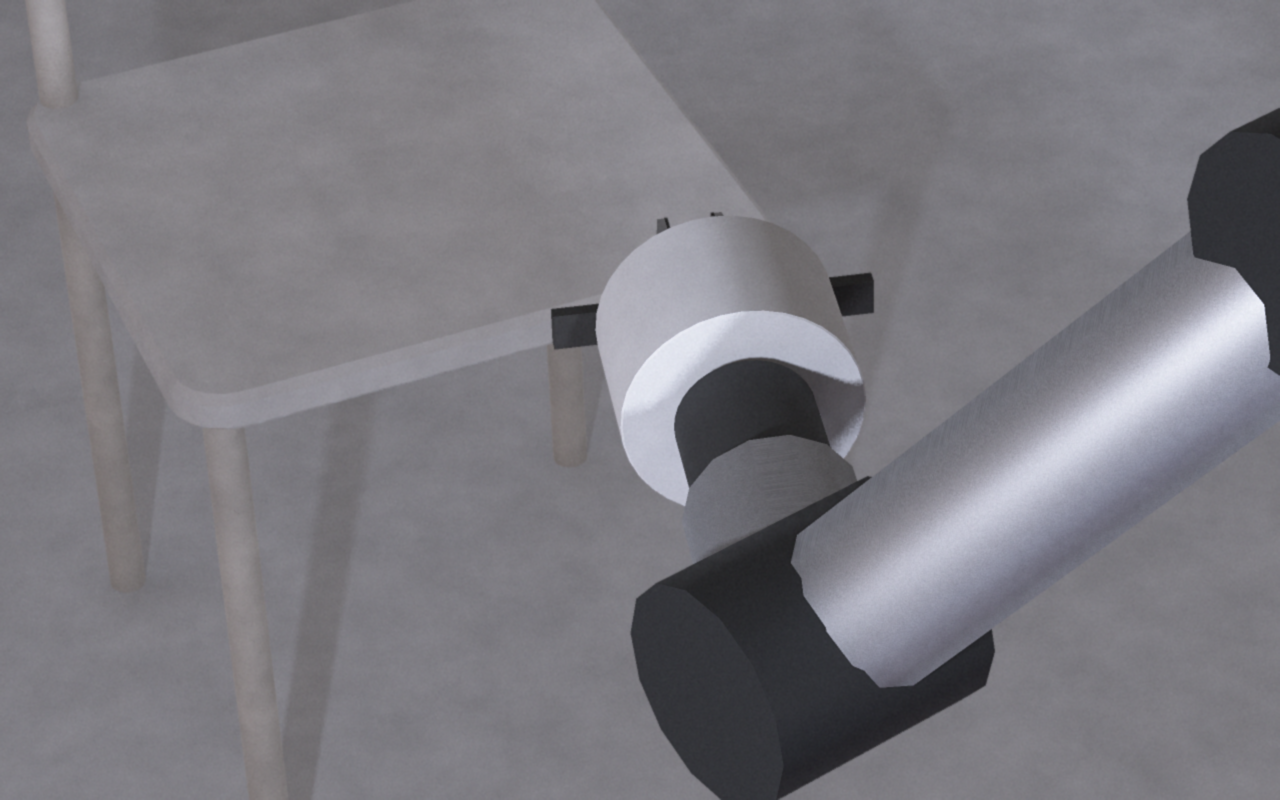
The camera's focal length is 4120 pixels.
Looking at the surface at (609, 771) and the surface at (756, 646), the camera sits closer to the surface at (756, 646).
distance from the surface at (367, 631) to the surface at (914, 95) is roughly 88 centimetres
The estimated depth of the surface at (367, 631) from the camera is 323 centimetres.
